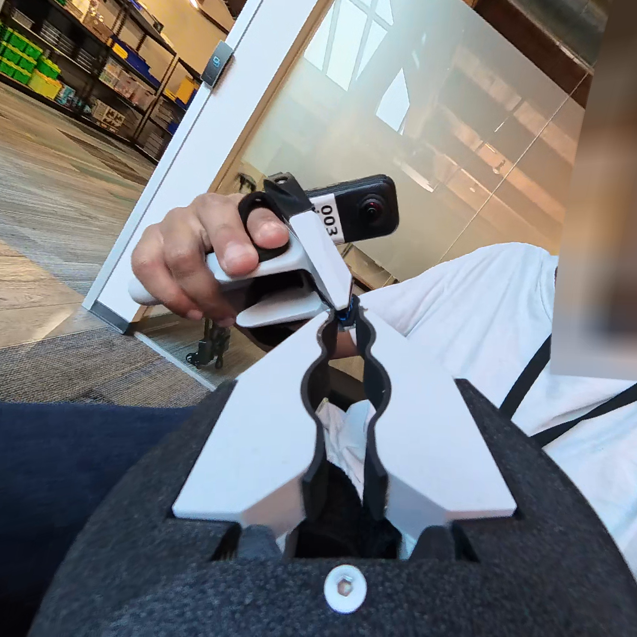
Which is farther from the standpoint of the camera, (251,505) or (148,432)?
(148,432)

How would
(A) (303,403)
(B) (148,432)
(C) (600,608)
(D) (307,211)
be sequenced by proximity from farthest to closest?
1. (B) (148,432)
2. (D) (307,211)
3. (A) (303,403)
4. (C) (600,608)

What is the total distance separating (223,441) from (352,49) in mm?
1743

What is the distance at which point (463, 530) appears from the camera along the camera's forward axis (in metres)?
0.056

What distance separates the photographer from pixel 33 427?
28.2 cm

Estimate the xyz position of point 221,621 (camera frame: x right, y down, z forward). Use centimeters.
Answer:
(-1.3, 4.1, 4.4)

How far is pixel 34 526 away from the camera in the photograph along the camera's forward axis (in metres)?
0.241

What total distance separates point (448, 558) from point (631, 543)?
11.44 inches

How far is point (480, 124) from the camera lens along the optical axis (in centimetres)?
143.6

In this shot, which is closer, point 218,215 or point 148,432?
point 218,215

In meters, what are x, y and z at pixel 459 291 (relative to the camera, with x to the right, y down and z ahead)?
(0.164, -0.030, 0.386)

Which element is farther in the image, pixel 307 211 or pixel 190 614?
pixel 307 211

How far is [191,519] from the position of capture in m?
0.062

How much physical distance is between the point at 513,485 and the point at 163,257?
212mm

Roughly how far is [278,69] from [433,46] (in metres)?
0.613

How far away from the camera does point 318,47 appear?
145.1cm

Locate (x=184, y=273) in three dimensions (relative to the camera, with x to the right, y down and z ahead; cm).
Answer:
(-7.6, -2.5, 21.3)

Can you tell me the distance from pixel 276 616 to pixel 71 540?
29.0 cm

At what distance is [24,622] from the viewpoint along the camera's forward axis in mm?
236

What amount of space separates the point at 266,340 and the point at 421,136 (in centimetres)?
154.6

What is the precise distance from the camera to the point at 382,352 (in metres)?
0.106

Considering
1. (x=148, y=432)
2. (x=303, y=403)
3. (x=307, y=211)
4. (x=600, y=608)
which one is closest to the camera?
(x=600, y=608)

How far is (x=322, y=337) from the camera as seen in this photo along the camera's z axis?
0.117m
